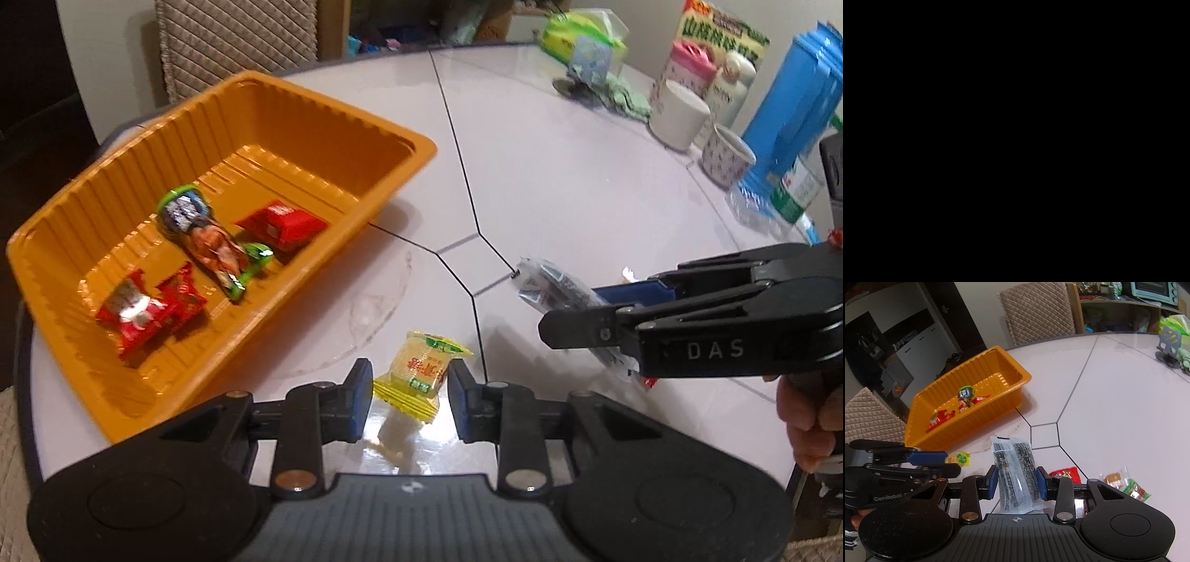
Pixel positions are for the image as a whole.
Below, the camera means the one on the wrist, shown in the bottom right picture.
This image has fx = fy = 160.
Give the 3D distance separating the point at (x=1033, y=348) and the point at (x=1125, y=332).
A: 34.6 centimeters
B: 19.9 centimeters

A: 34.6 centimeters

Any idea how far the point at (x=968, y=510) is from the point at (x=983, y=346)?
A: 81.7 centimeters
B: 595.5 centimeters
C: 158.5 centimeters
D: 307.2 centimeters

D: 307.2 centimeters

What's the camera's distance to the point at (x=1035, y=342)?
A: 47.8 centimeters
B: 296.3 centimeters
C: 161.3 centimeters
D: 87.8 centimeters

A: 47.8 centimeters

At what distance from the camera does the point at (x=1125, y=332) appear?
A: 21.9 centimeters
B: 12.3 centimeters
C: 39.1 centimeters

C: 39.1 centimeters

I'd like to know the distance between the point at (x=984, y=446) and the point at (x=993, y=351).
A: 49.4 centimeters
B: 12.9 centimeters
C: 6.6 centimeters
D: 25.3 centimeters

D: 25.3 centimeters

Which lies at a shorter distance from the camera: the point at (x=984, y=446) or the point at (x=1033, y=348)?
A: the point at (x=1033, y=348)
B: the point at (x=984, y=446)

B: the point at (x=984, y=446)

